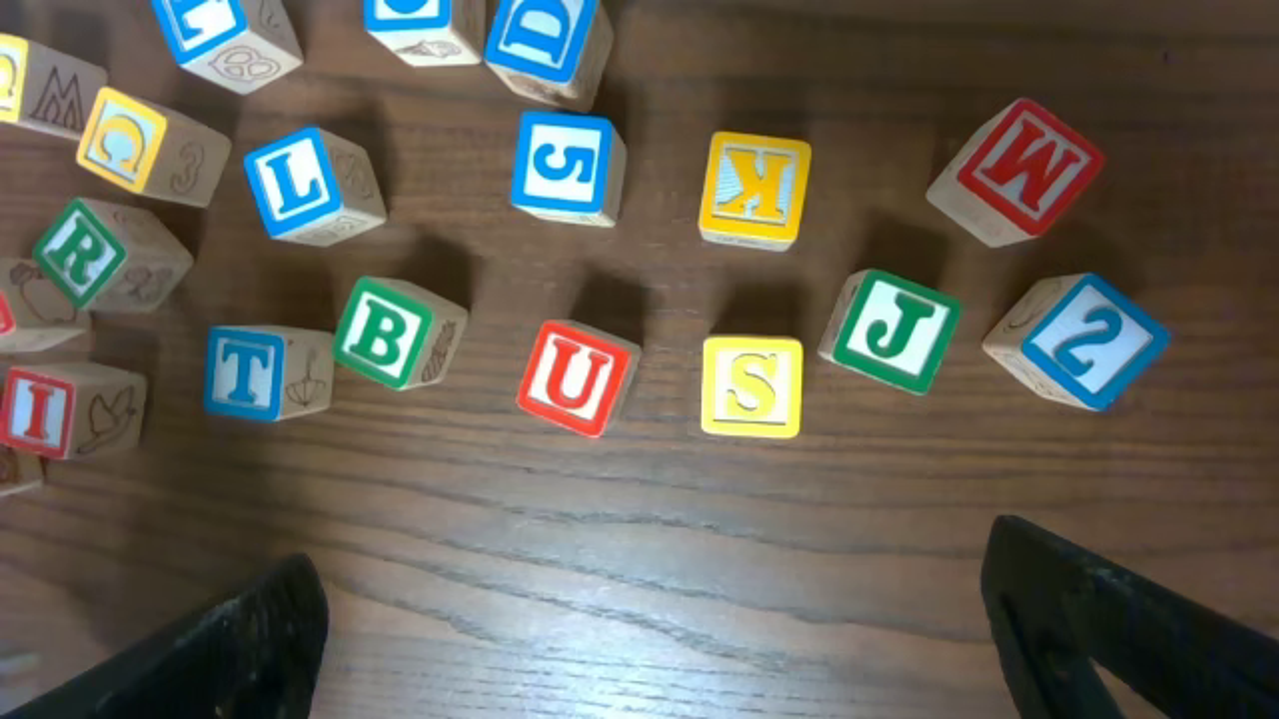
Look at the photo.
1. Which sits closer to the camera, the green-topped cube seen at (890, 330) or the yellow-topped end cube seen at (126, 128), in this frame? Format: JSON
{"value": "green-topped cube"}
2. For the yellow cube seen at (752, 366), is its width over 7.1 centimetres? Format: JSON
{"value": false}
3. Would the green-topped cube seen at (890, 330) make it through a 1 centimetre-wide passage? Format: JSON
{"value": false}
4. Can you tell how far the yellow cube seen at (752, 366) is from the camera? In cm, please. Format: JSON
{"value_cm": 19.8}
